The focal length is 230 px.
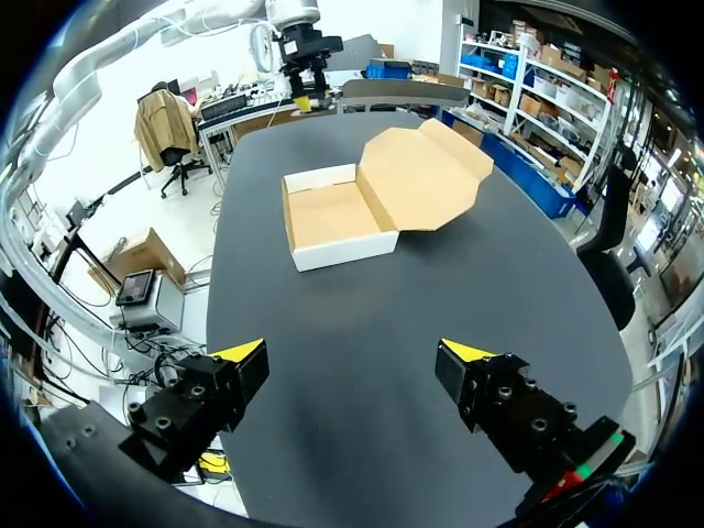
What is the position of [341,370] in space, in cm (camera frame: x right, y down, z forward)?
(-1.4, 11.5, 23.4)

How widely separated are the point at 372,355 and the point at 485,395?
19.2 cm

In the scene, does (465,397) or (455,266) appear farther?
(455,266)

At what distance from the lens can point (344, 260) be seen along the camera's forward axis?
12.62 inches

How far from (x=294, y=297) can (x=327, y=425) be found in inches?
6.39

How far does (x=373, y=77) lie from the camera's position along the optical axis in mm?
1778

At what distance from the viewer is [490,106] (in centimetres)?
233.4

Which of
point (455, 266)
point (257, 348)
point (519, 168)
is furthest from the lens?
point (519, 168)

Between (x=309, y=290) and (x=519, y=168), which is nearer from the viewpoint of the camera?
(x=309, y=290)

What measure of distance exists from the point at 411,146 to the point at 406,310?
28.4cm

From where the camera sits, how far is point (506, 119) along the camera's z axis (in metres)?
1.95

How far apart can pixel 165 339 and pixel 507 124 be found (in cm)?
366.8

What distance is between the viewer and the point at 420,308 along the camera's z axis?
28.0 centimetres

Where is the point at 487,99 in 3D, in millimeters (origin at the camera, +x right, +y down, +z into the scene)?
(1745, -2162, 2074)

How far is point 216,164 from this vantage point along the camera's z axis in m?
1.28

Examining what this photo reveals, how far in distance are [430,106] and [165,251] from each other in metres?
3.17

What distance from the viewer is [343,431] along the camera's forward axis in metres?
0.19

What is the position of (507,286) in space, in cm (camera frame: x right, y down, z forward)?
(23.3, 3.3, 29.6)

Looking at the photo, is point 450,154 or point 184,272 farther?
point 184,272

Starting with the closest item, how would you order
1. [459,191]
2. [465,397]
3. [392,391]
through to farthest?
[465,397] < [392,391] < [459,191]

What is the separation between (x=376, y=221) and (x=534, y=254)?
304 millimetres

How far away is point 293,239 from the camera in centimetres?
33.1

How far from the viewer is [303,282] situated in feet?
1.00
